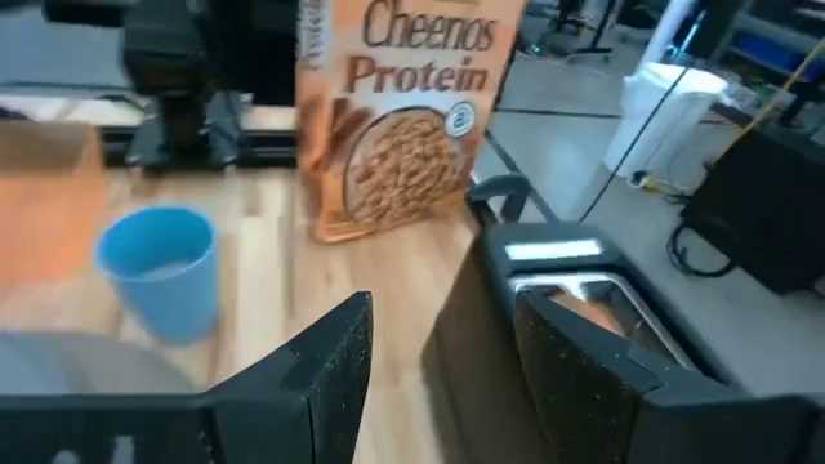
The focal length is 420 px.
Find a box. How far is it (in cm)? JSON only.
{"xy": [402, 58], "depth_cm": 37.8}
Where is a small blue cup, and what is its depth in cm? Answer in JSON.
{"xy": [156, 253], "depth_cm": 34.6}
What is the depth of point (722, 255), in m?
2.023
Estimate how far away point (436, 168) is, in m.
0.480
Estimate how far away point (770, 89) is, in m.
3.174
